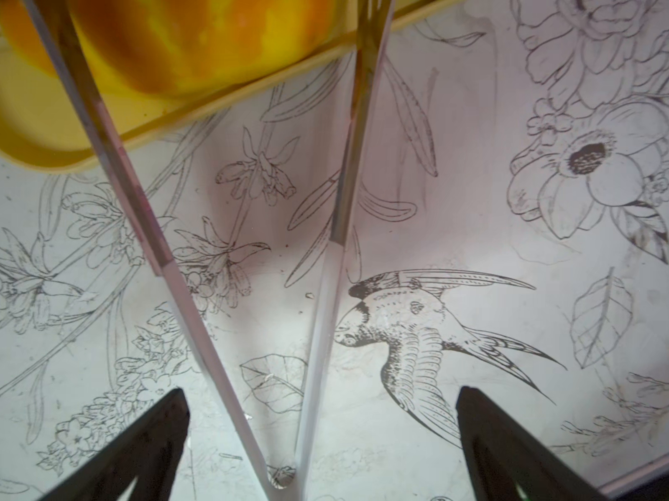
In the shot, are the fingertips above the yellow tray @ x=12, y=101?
No.
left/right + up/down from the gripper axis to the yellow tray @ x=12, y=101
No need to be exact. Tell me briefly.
Adjust 0.14 m to the left and 0.09 m up.
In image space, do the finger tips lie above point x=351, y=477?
Yes.
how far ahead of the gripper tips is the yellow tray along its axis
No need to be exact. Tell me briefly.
About 0.08 m, forward only.
